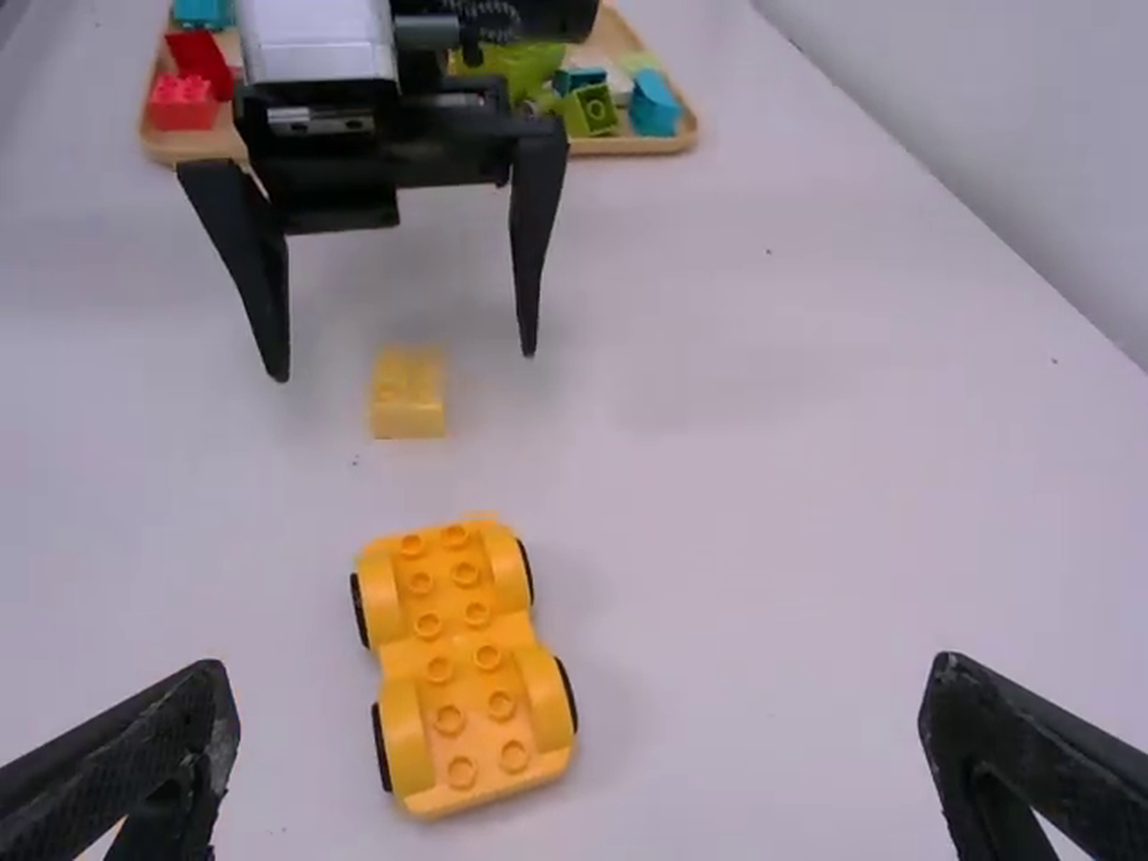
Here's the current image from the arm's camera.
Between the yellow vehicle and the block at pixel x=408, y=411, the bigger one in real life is the yellow vehicle.
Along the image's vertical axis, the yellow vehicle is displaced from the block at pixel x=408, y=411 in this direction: down.
